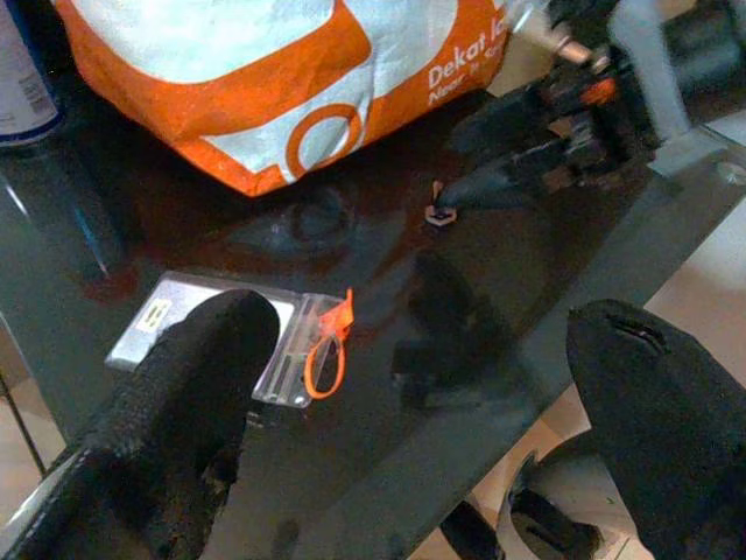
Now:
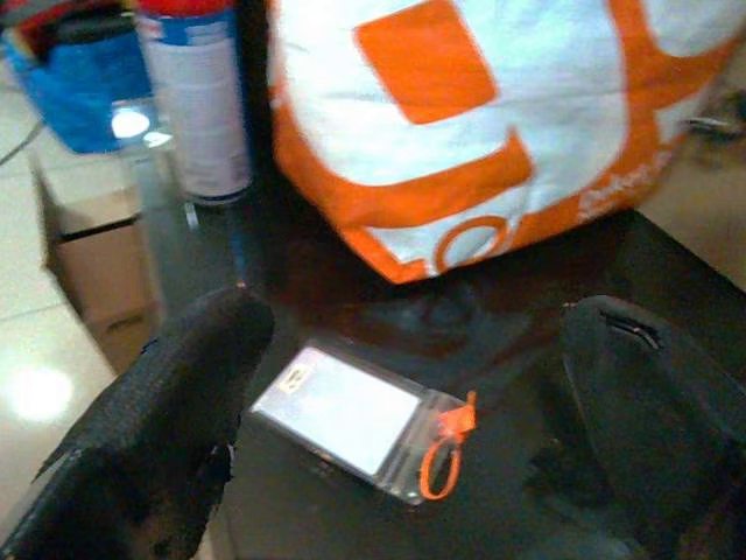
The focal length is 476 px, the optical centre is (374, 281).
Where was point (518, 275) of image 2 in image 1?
[380, 168]
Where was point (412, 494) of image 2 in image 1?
[299, 399]
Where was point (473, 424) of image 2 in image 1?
[352, 317]
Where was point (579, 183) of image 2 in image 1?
[423, 58]
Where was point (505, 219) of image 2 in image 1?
[354, 107]
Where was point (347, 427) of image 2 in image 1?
hidden
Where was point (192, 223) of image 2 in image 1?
out of view
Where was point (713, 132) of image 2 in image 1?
out of view
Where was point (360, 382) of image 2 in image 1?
hidden
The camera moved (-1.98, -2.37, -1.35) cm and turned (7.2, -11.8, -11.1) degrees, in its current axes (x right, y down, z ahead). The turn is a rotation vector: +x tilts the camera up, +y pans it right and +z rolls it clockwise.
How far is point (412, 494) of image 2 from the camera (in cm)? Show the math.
Match in image 1: (299, 399)
Lens distortion: small
Without the rotation = (299, 399) rotated by (-7.2, 11.8, 11.1) degrees = (369, 454)
Disparity in x = 369 − 412 = -43 px
Pixels from centre = 369 − 374 = -5 px
Depth = (focal length × move right − pixels from centre × move ahead) / disparity = (476 × (-1.98) − (-5) × (-1.35)) / (-43) = (-942.48 − 6.75) / (-43) = -949.23 / (-43) = 22.1 cm
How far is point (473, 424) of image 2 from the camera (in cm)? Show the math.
Match in image 1: (352, 317)
Lens distortion: small
Without the rotation = (352, 317) rotated by (-7.2, 11.8, 11.1) degrees = (438, 383)
Disparity in y = 383 − 424 = -41 px
Pixels from centre = 383 − 281 = 102 px
Depth = (focal length × move down − pixels from centre × move ahead) / disparity = (476 × (-2.37) − 102 × (-1.35)) / (-41) = (-1128.12 − (-137.7)) / (-41) = -990.42 / (-41) = 24.2 cm
